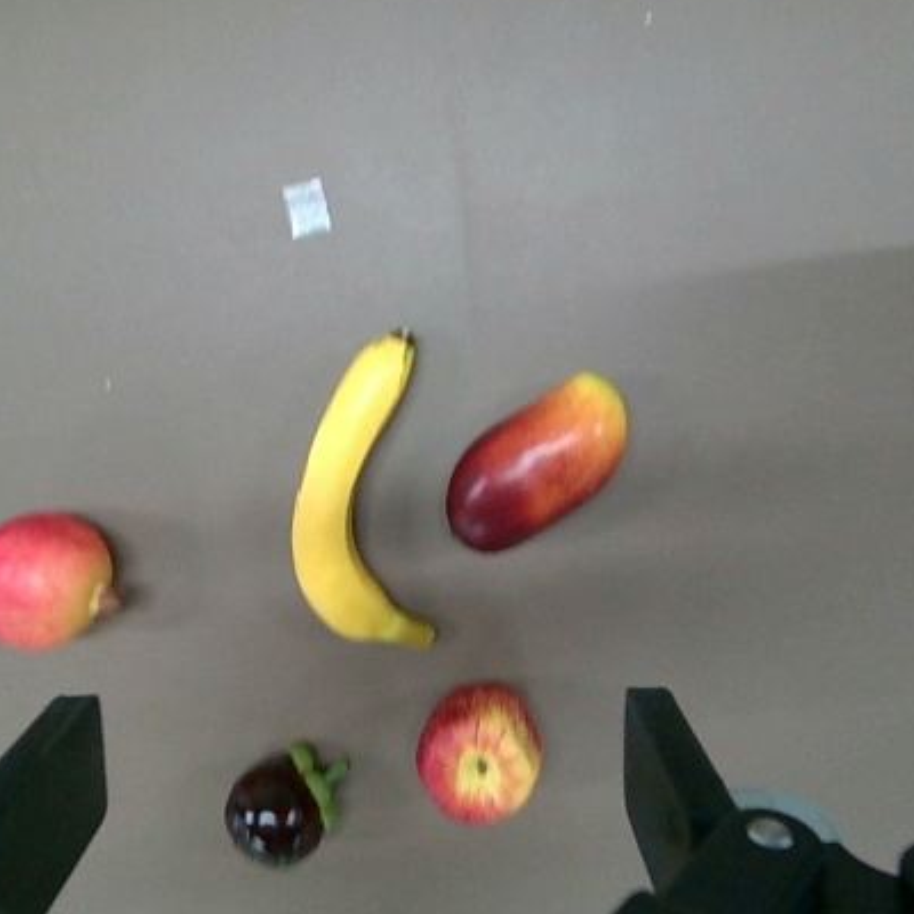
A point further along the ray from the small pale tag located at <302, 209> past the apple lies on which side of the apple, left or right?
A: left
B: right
B
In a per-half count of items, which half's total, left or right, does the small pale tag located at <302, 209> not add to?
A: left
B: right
B
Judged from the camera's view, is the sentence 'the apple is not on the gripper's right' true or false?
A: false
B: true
A
